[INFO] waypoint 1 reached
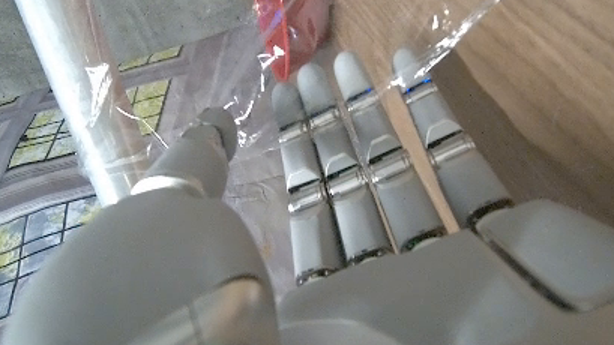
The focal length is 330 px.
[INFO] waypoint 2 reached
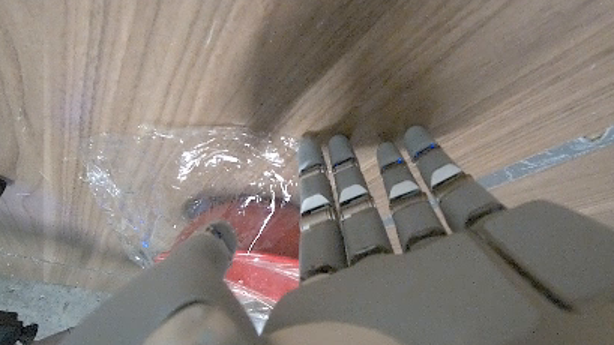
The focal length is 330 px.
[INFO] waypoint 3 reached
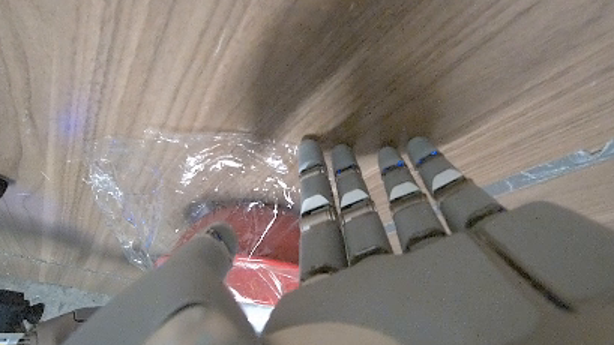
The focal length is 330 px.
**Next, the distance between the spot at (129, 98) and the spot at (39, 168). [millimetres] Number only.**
146

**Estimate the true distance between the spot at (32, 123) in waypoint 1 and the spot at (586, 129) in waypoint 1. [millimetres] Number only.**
961

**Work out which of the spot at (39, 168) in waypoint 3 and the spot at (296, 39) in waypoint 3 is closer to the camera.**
spot at (296, 39) in waypoint 3

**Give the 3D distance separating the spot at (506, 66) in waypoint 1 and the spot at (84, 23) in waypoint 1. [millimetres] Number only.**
267

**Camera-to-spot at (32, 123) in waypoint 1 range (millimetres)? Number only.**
771

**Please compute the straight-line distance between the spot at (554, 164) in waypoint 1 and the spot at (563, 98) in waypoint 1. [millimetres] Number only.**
25

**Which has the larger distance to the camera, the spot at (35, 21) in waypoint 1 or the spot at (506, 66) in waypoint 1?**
spot at (35, 21) in waypoint 1

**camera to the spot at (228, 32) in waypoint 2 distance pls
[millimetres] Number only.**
147

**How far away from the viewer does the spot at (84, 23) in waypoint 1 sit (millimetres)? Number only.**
243

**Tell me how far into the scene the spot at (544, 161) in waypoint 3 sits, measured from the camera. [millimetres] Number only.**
195

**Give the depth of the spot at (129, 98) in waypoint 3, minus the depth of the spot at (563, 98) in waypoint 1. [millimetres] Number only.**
74

